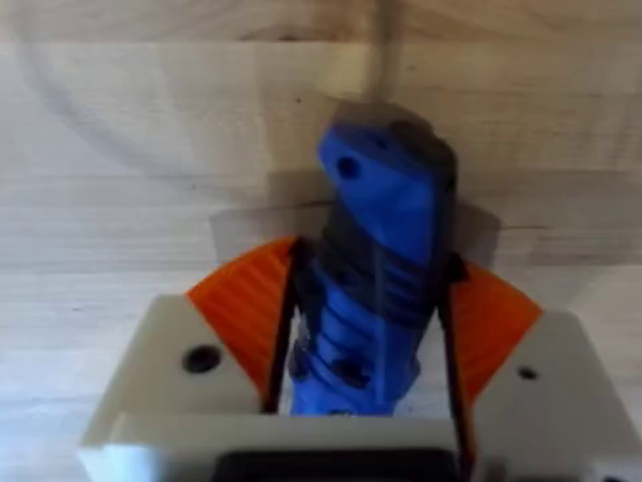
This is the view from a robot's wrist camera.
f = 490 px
(1) Give me the range from the camera to the spot at pixel <110, 307>. Give it in millimetres. Return JSON.
Solution: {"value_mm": 223}
(2) What is the distance between the spot at pixel <289, 145> and the spot at pixel <213, 169>, measured point to point, in millimetres? Return JSON.
Solution: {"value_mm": 30}
(3) What's the camera depth reading for the spot at pixel <213, 169>, in millimetres? Return JSON.
Solution: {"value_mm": 180}
